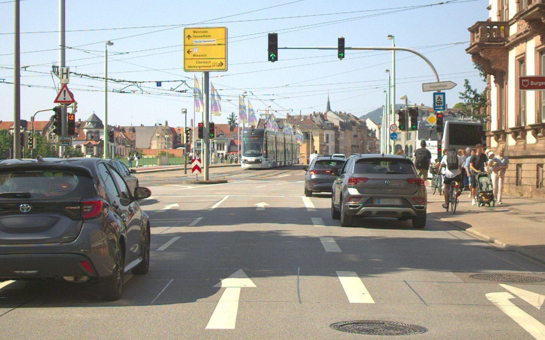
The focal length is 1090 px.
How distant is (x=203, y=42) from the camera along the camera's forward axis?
57.1m

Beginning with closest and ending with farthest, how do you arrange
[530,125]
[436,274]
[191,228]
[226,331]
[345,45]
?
[226,331] → [436,274] → [191,228] → [530,125] → [345,45]

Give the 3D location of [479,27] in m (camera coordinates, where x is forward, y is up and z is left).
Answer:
(41.80, 5.44, -7.91)

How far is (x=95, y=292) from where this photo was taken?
10.3m

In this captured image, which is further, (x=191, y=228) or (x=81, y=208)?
(x=191, y=228)

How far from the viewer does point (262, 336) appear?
8941 millimetres

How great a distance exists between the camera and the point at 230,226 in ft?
72.3

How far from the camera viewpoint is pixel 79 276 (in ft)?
33.6

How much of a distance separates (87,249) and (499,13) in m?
35.7

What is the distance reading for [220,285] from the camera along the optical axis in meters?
12.3

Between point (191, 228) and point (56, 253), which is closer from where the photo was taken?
point (56, 253)

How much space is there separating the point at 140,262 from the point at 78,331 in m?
3.28

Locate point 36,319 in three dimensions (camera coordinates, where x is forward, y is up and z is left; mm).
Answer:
(9853, -1339, 2131)

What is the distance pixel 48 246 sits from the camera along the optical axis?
1029cm

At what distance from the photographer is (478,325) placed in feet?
31.7

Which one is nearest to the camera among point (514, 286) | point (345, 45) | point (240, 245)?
point (514, 286)

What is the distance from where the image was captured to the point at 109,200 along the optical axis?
35.3 feet

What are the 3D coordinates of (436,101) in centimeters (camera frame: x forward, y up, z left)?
(4386, 274, -660)

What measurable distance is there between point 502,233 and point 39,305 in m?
11.9

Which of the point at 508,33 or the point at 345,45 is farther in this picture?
the point at 345,45

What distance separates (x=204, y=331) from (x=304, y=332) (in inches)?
33.5

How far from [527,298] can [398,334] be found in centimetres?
294

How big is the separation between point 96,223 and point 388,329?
2935 millimetres
